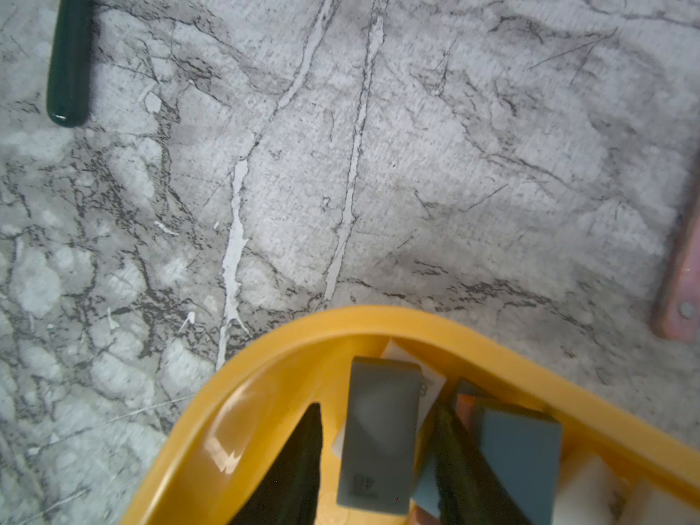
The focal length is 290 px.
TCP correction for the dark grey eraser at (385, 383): 0.0 inches right, 0.2 inches up
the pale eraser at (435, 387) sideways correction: 0.8 inches right
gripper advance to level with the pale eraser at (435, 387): 0.6 inches
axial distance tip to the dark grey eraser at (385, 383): 0.4 inches
